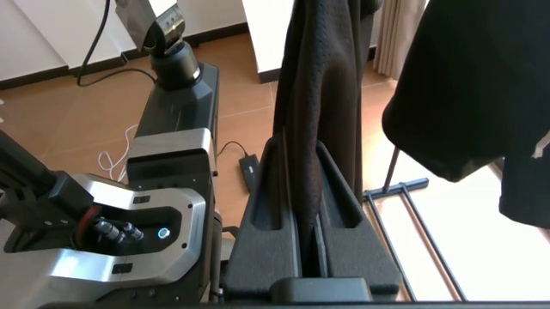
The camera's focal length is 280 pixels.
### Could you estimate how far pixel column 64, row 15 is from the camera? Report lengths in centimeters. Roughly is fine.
221 centimeters.

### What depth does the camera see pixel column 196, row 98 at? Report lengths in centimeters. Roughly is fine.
55 centimeters.

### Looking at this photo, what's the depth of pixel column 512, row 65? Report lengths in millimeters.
362 millimeters.

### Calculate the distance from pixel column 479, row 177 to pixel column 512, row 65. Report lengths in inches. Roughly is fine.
41 inches.

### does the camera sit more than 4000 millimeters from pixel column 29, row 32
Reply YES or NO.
NO.

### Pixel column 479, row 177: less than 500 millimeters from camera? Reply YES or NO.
NO.

